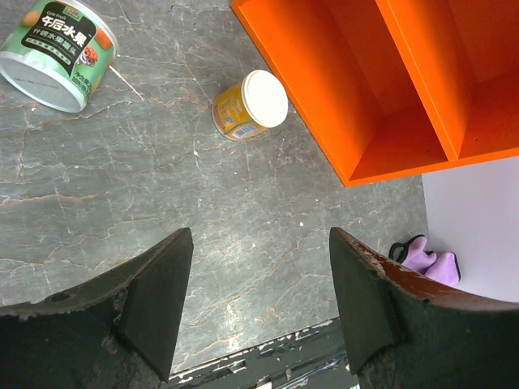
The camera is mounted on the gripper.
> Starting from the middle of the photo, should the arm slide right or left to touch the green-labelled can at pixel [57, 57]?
left
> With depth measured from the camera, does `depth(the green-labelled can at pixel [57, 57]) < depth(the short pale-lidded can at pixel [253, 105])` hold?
yes
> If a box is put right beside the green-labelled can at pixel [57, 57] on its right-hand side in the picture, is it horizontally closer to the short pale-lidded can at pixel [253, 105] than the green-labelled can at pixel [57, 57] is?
yes
